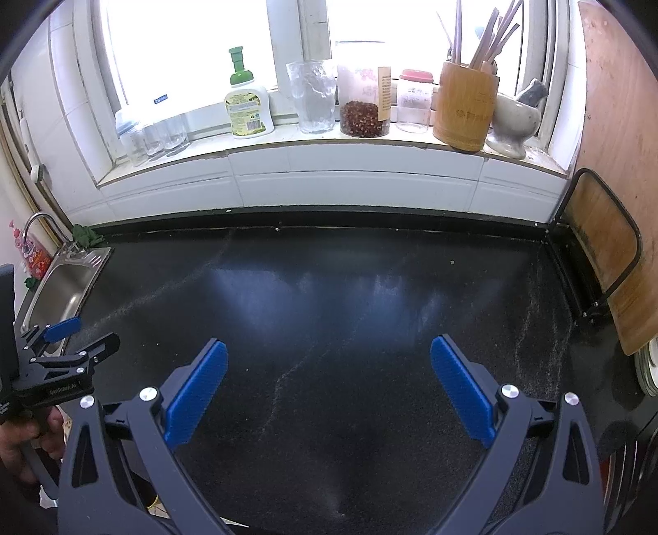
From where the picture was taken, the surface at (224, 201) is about 469 millimetres away.
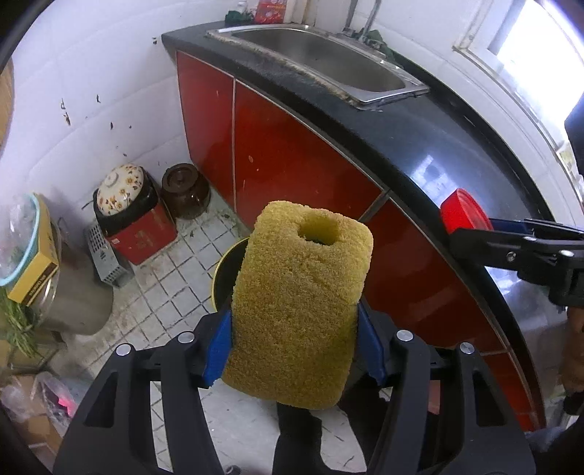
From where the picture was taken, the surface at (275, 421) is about 656 millimetres away.
